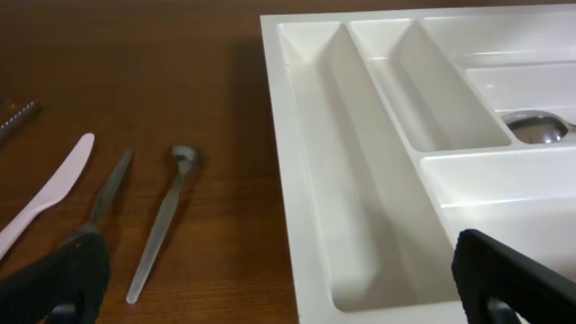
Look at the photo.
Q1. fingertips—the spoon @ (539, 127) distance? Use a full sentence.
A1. Measured at the fingertips, my distance to the spoon @ (539, 127) is 327 mm.

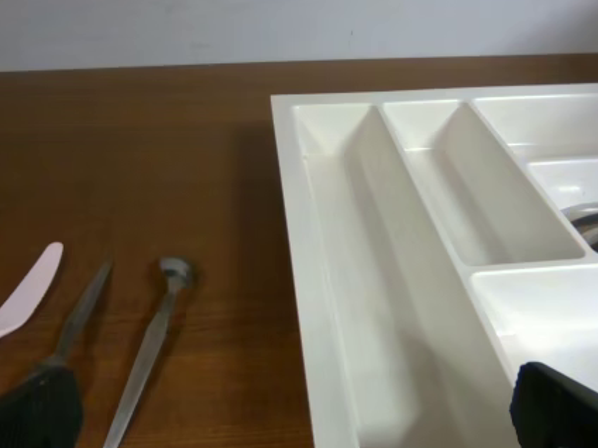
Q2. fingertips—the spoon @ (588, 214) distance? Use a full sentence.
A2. Measured at the fingertips, my distance to the spoon @ (588, 214) is 343 mm.

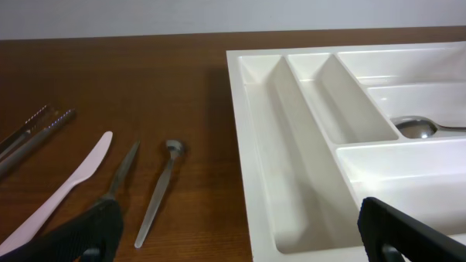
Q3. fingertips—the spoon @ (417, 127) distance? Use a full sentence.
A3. Measured at the fingertips, my distance to the spoon @ (417, 127) is 328 mm.

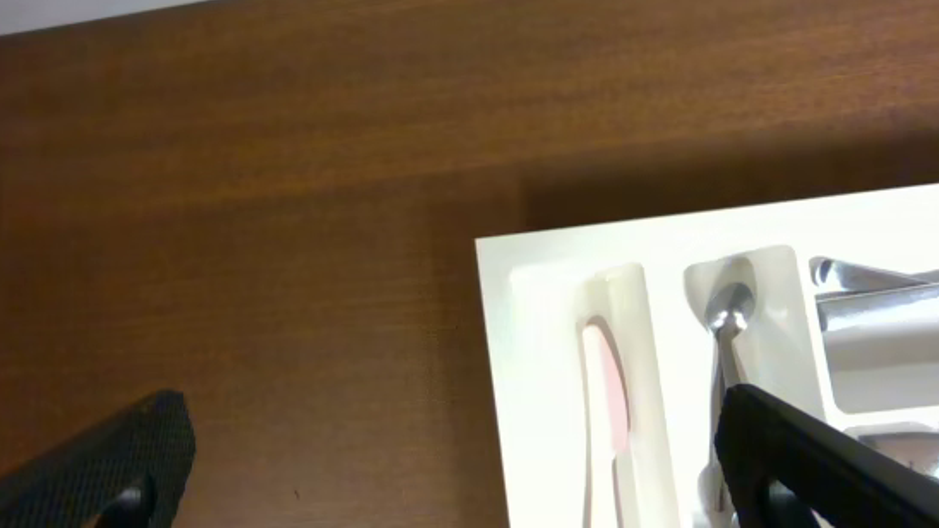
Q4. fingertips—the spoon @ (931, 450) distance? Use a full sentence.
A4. Measured at the fingertips, my distance to the spoon @ (931, 450) is 366 mm.

